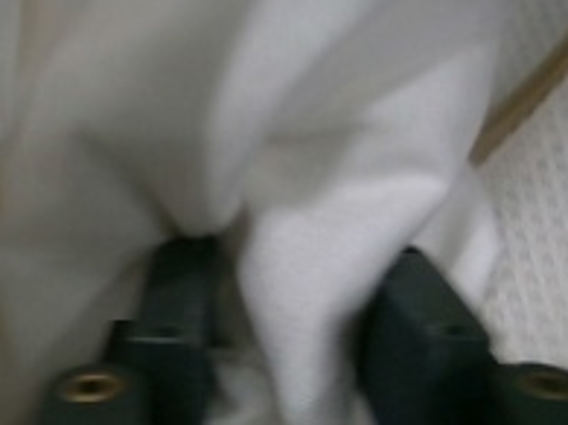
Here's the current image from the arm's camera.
What is the distance between the camera and the surface at (91, 82)?
84mm
Say the depth of the surface at (447, 77).
100mm
I want to know how far the garment near (184, 77) is from the camera.
84mm
